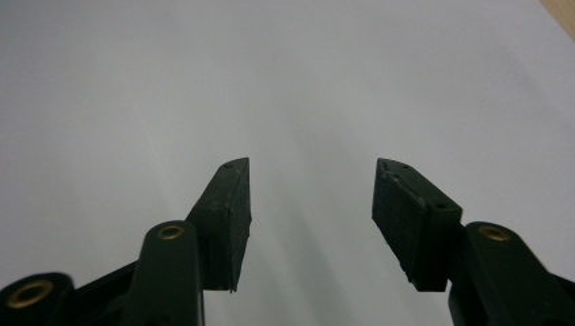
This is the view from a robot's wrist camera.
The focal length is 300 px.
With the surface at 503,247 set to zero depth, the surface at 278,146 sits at 13.5 centimeters.
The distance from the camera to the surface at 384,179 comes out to 9.4 centimeters.
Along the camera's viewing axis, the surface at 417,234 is 7.5 centimeters out.
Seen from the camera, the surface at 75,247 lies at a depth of 16.0 centimeters.
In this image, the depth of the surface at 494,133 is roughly 23.4 centimeters.
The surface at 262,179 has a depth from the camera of 18.9 centimeters.
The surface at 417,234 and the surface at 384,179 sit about 2.3 centimeters from each other.
